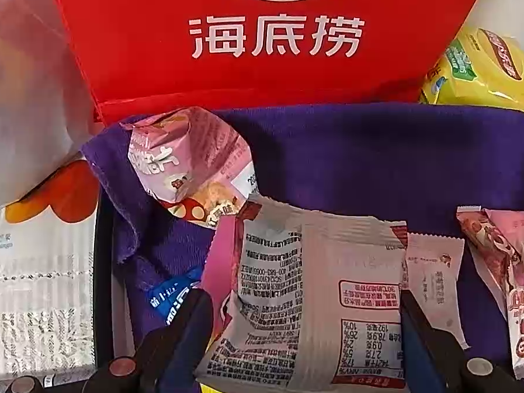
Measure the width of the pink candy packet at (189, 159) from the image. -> About 5.9 centimeters.
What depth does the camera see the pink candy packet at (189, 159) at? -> About 15.8 centimeters.
